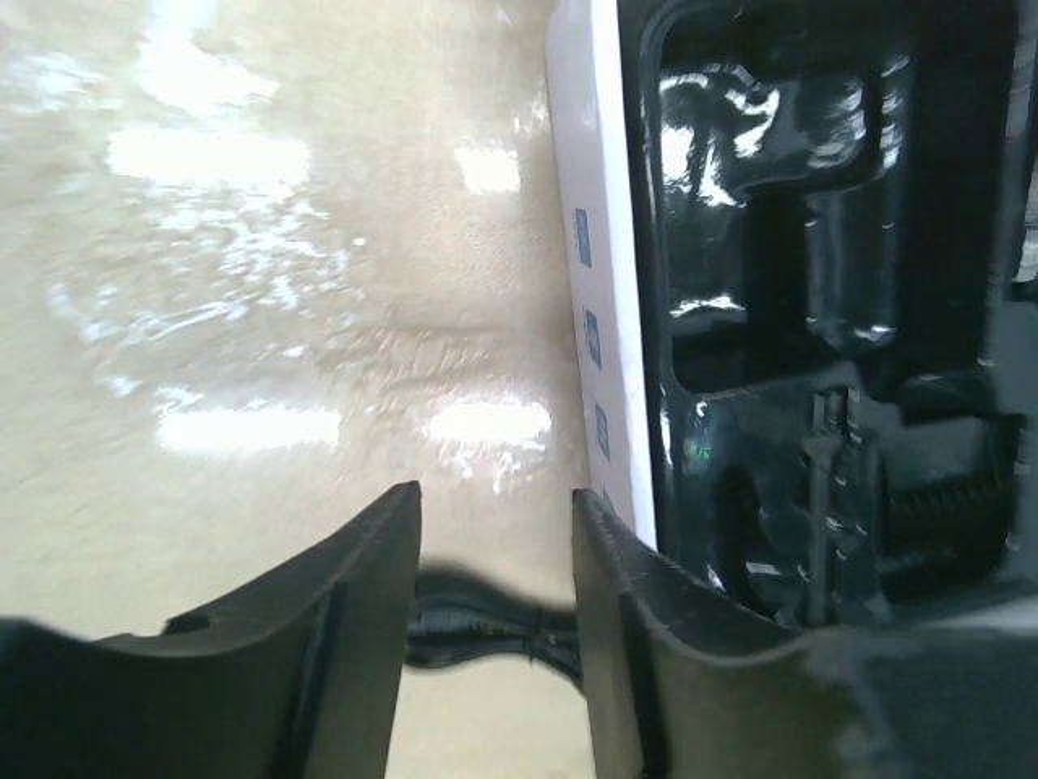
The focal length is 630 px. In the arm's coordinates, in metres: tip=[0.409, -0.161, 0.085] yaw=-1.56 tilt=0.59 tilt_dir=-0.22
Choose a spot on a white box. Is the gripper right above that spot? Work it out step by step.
White box: pixel (605, 244)
Going straight down, the gripper lands at: (471, 408)
Gap right in the picture ~ 0.030 m
Gap up in the picture ~ 0.058 m
Picture right, in the arm's axes = (cos(yaw), sin(yaw)) = (cos(-1.56), sin(-1.56)) = (0.011, -1.000)
Picture up, in the arm's axes = (-sin(yaw), cos(yaw)) = (1.000, 0.011)
Move = gap right * picture right + gap up * picture up = 0.030 * (0.011, -1.000) + 0.058 * (1.000, 0.011) = (0.058, -0.029) m
Target = tip + move = (0.409, -0.161) + (0.058, -0.029) = (0.467, -0.190) m
Length of the move = sqrt(0.058**2 + (-0.029)**2) = 0.065 m
Lined up (within 0.02 m)? 0.065 >= 0.02, so no
